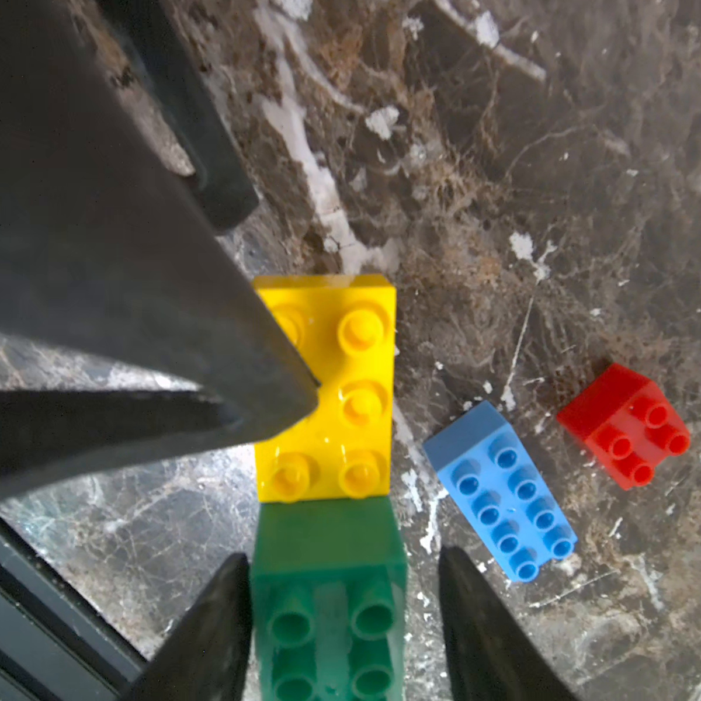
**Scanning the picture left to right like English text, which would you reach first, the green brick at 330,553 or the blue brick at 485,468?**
the green brick

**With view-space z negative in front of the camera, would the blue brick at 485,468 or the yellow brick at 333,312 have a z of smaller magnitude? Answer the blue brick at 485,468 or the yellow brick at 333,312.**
the yellow brick

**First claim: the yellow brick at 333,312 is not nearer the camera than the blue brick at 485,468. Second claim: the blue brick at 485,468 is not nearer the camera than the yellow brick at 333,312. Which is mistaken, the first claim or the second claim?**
the first claim

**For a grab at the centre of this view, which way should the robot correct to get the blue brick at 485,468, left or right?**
right

